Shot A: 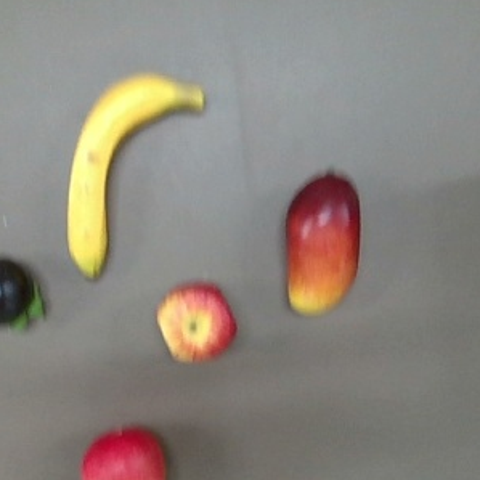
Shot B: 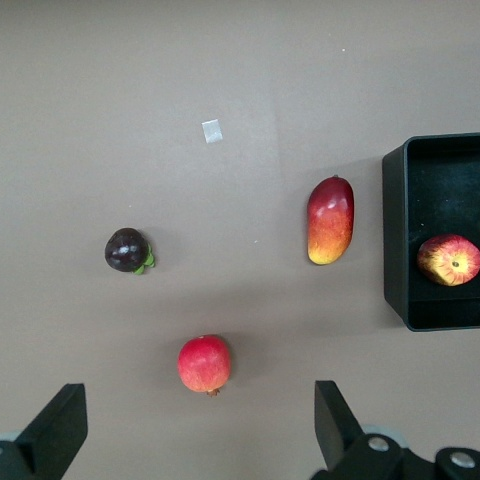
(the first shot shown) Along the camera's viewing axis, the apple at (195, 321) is 20 inches out.
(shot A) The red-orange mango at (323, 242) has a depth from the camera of 20 inches.
